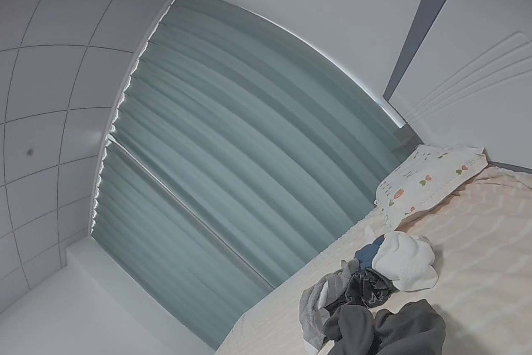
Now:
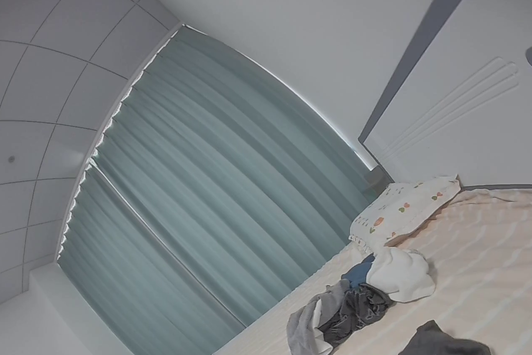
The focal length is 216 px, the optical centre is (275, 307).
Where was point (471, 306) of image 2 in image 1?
[461, 310]
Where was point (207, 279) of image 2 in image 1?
[236, 242]
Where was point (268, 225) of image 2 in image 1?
[293, 188]
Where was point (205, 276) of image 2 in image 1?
[234, 239]
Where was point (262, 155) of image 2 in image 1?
[283, 115]
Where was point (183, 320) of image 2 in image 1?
[215, 281]
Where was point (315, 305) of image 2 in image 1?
[322, 286]
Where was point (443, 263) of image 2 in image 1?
[452, 253]
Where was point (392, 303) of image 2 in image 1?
[394, 290]
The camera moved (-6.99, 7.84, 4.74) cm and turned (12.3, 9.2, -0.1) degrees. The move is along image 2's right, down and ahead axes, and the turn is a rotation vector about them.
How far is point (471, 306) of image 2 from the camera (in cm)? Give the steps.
In image 1: (461, 310)
Lens distortion: too large to triangulate
Depth by eye ≈ 29.6 cm
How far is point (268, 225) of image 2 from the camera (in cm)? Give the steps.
In image 1: (293, 188)
Lens distortion: too large to triangulate
Depth by eye ≈ 169.8 cm
